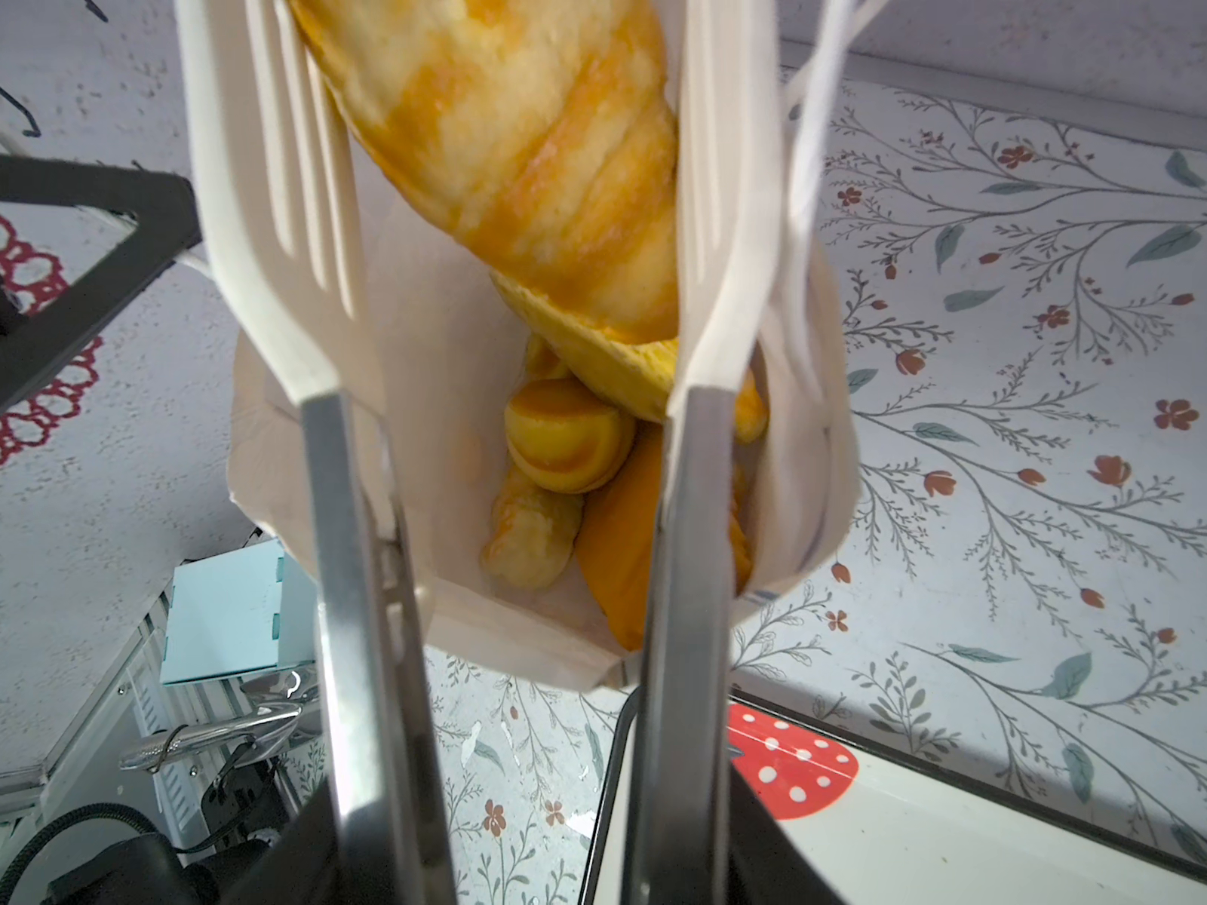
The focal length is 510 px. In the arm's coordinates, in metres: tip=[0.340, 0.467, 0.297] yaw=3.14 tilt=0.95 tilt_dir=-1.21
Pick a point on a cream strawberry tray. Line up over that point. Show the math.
Cream strawberry tray: pixel (899, 831)
Spot straight below the gripper: (529, 729)
Offset right in the picture ≈ 0.081 m
Offset up in the picture ≈ -0.066 m
Picture right, in the arm's axes = (cos(yaw), sin(yaw)) = (cos(3.14), sin(3.14)) = (-1.000, 0.002)
Picture up, in the arm's axes = (-sin(yaw), cos(yaw)) = (-0.002, -1.000)
Move = offset right * picture right + offset up * picture up = 0.081 * (-1.000, 0.002) + (-0.066) * (-0.002, -1.000) = (-0.081, 0.066) m
Goal = tip + move = (0.340, 0.467) + (-0.081, 0.066) = (0.259, 0.533) m
Distance to move = sqrt((-0.081)^2 + 0.066^2) = 0.104 m
Lined up before moving (within 0.02 m)? 0.104 >= 0.02, so no
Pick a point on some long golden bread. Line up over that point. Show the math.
Long golden bread: pixel (507, 111)
Spot straight below the gripper: (529, 729)
Offset right in the picture ≈ 0.016 m, ignoring height (the point only appears left of the landing spot because of the viewpoint)
Offset up in the picture ≈ 0.099 m
Picture right, in the arm's axes = (cos(yaw), sin(yaw)) = (cos(3.14), sin(3.14)) = (-1.000, 0.002)
Picture up, in the arm's axes = (-sin(yaw), cos(yaw)) = (-0.002, -1.000)
Move = offset right * picture right + offset up * picture up = 0.016 * (-1.000, 0.002) + 0.099 * (-0.002, -1.000) = (-0.016, -0.099) m
Goal = tip + move = (0.340, 0.467) + (-0.016, -0.099) = (0.324, 0.368) m
Distance to move = sqrt((-0.016)^2 + (-0.099)^2) = 0.100 m
Lined up before moving (within 0.02 m)? 0.100 >= 0.02, so no
